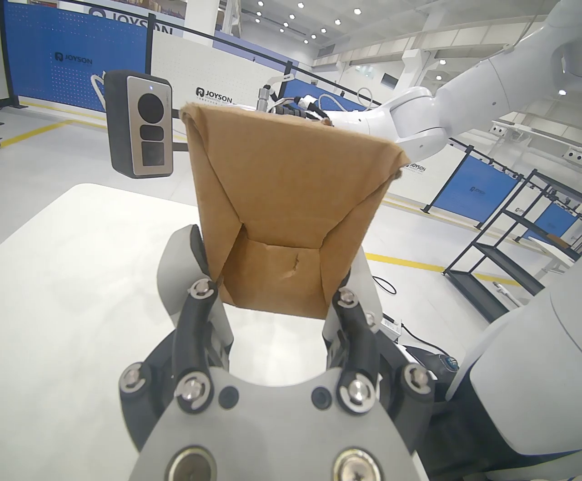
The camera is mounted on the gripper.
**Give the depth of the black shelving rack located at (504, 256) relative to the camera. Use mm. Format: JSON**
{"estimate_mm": 1753}

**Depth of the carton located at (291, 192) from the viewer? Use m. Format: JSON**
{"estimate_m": 0.088}

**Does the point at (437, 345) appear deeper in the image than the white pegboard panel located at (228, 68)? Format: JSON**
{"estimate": false}

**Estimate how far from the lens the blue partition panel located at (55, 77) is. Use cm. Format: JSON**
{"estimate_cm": 207.4}

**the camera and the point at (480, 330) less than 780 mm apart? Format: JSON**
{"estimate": false}

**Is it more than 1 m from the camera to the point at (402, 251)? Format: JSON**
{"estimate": true}

